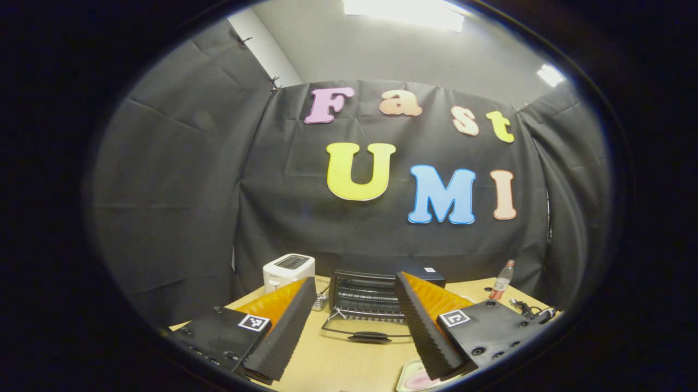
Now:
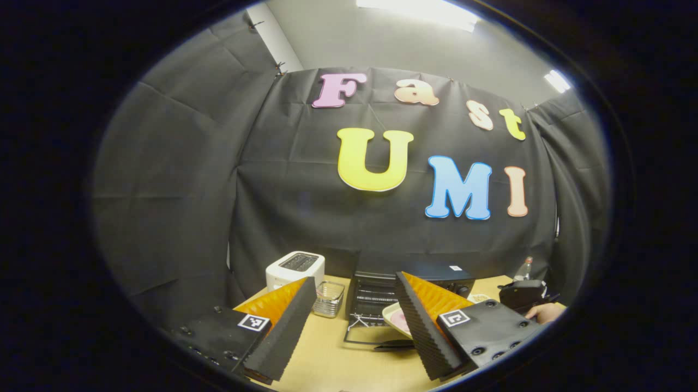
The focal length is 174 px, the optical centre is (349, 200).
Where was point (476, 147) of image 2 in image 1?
[460, 154]
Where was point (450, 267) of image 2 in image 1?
[425, 268]
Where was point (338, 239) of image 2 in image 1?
[328, 243]
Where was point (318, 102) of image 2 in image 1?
[309, 118]
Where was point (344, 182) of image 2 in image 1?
[332, 192]
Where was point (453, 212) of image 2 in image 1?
[436, 217]
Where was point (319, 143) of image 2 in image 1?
[311, 157]
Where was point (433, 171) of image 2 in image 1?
[415, 179]
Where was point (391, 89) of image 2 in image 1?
[377, 102]
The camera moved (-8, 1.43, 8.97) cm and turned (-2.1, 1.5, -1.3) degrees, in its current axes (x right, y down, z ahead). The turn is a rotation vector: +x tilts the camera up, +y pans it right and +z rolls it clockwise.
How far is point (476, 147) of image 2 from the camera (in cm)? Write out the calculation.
Same point in image 1: (460, 154)
Lens distortion: too large to triangulate
Depth ≈ 71.6 cm
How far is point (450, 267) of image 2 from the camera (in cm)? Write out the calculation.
Same point in image 1: (425, 268)
Lens distortion: too large to triangulate
Depth ≈ 45.1 cm
